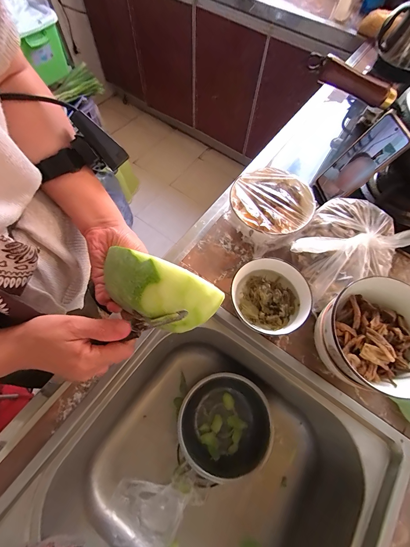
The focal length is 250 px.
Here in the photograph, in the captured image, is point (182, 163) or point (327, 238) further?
point (182, 163)

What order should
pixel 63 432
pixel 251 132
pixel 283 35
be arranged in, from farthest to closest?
pixel 251 132 > pixel 283 35 > pixel 63 432

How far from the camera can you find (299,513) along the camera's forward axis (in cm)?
45.4

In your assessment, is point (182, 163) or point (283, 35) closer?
point (283, 35)

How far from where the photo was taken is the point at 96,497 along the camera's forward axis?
438mm

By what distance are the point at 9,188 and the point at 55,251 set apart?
0.096 m

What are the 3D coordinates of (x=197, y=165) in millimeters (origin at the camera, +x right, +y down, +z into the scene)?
(-51, -713, 1662)

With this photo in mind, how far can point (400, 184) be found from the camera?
486mm

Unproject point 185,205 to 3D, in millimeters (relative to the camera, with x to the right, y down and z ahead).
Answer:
(-126, -427, 1581)

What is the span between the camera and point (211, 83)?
133.4 centimetres

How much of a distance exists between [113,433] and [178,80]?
5.465ft

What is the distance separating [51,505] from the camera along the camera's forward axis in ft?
1.333

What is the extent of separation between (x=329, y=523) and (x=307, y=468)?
78mm

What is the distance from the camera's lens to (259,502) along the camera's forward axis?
481mm

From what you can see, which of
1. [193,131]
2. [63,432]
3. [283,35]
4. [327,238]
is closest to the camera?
[63,432]

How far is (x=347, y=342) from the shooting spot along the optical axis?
0.353m

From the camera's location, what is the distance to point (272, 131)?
134.3 cm

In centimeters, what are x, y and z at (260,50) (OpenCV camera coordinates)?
(24.1, -97.0, 109.2)

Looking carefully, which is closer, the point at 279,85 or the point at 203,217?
the point at 203,217

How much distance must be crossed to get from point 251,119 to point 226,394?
1400mm

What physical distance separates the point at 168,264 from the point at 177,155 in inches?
66.30

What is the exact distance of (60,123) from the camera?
301 mm

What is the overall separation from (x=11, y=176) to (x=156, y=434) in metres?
0.511
